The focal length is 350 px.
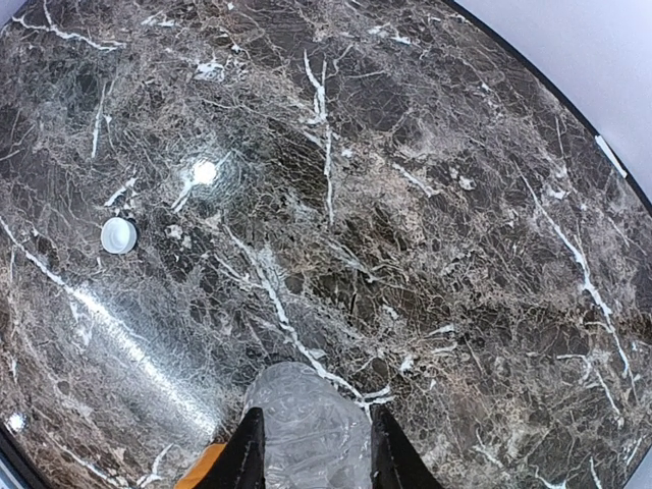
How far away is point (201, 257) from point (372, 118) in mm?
190

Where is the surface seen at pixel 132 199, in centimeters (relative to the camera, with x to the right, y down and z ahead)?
(-16.5, -4.2, 28.4)

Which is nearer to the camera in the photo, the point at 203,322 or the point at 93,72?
the point at 203,322

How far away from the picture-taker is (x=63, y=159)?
0.942 feet

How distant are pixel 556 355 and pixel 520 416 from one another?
69 millimetres

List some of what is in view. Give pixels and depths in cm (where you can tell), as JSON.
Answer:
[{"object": "clear bottle", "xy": [306, 423]}, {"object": "white cap", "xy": [119, 234], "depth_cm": 27.1}]

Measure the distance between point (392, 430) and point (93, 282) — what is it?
29.9 centimetres

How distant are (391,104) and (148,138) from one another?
0.743 ft

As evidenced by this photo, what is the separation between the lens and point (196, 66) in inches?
11.70

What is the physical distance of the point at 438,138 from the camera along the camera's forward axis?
292 millimetres

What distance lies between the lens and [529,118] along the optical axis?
0.30 meters

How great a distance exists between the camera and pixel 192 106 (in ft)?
0.96

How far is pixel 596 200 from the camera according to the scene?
11.38 inches

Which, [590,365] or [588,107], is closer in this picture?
[590,365]

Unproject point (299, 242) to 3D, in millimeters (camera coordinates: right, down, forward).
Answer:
(-14, -2, 281)

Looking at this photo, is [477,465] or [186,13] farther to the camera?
[186,13]

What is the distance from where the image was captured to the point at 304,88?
29.5cm

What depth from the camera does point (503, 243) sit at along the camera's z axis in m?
0.28
